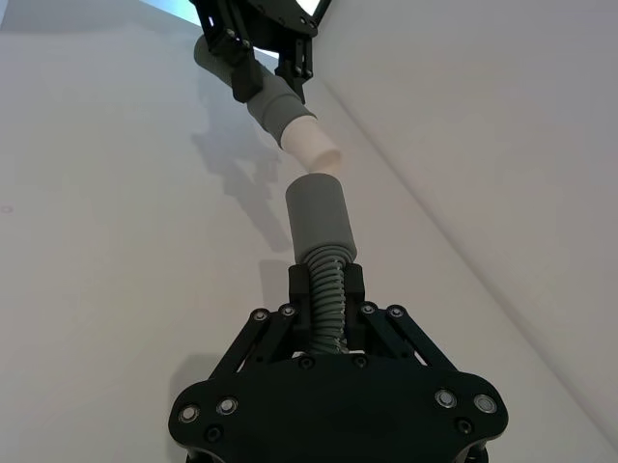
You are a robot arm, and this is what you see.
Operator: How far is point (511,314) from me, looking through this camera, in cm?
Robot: 51.4cm
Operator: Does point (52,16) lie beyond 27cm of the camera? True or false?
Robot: True
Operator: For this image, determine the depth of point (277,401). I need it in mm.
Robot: 109mm
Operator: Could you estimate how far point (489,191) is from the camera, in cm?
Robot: 55.2cm
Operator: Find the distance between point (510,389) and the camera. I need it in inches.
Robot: 15.8in
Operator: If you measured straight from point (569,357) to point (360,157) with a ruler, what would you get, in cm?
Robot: 40.5cm
